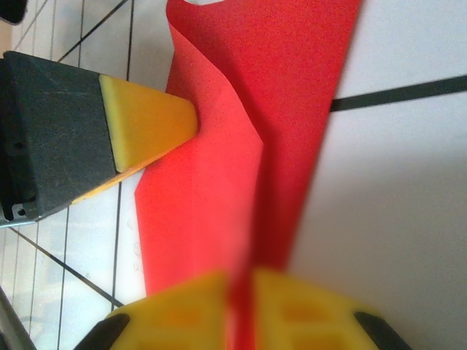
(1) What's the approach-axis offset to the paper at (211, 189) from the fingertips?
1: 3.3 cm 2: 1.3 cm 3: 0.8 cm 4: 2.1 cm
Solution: 1
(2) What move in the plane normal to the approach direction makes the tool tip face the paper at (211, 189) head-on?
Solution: Left 1.1 cm and up 1.7 cm.
